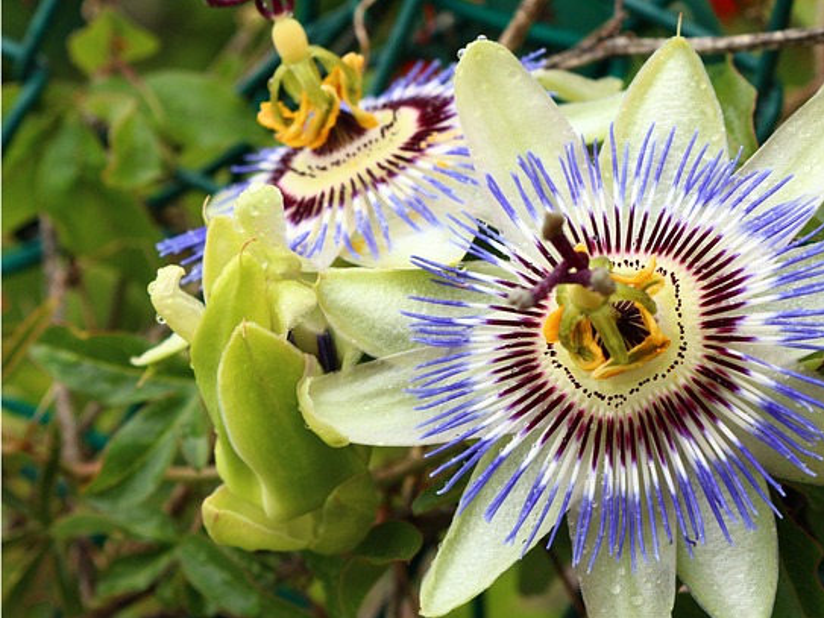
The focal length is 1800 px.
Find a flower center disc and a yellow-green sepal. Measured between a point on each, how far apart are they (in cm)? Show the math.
Flower center disc: at (638, 334), depth ≈ 25.2 cm
Yellow-green sepal: at (276, 424), depth ≈ 26.1 cm
Gap across the image ≈ 5.3 cm
Depth gap = 26.1 − 25.2 = 0.9 cm
Total distance = √(gap across the image² + depth gap²) = √(5.3² + 0.9²) = 5.4 cm
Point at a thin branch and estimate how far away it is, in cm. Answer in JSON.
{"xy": [698, 44], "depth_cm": 31.0}
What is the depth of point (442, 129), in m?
0.293
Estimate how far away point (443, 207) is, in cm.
27.4
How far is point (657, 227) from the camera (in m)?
0.257
